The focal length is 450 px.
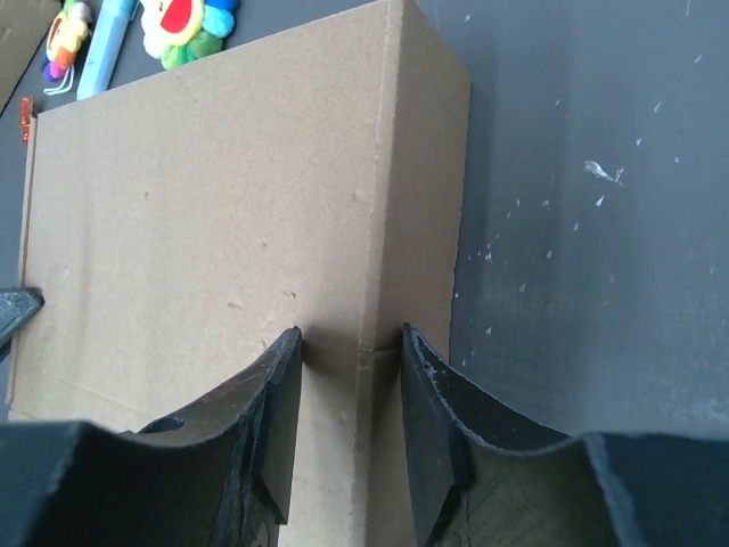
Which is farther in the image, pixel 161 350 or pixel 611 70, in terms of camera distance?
pixel 161 350

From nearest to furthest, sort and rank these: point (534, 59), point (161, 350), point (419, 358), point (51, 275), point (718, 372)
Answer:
point (419, 358), point (718, 372), point (534, 59), point (161, 350), point (51, 275)

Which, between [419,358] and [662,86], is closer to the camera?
[419,358]

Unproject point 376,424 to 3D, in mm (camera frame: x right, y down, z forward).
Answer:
(4, 45, 135)

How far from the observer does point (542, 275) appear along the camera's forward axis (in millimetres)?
166

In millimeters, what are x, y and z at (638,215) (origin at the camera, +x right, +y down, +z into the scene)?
(93, -21, 149)

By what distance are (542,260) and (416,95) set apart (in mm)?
75

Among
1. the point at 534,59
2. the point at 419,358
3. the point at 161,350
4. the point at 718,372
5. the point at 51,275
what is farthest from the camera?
the point at 51,275

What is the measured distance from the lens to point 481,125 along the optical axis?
18.1 cm

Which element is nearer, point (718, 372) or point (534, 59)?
point (718, 372)

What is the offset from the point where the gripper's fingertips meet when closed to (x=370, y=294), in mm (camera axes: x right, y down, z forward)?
(6, -15, -15)

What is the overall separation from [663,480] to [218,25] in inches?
11.78

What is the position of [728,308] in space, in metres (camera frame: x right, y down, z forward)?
(0.112, 0.009, 0.135)

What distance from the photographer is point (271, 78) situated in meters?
0.160

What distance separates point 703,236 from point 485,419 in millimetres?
112

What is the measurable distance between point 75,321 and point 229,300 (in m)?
0.125

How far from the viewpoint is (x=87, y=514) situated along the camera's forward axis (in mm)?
34

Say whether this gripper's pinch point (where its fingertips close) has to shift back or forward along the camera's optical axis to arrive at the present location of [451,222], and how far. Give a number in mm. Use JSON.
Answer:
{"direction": "forward", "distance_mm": 28}

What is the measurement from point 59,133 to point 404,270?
232mm

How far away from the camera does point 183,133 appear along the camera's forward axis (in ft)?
0.615

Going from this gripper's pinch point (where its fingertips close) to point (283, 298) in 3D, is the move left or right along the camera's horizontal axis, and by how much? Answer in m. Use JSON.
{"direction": "left", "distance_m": 0.024}

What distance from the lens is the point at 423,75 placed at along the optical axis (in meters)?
0.148

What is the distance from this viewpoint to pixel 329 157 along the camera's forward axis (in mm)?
144

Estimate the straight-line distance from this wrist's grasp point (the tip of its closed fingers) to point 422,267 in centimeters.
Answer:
3.4

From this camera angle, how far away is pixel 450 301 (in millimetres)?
182

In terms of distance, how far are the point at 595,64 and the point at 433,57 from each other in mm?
59

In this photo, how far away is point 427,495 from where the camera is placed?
9.1cm
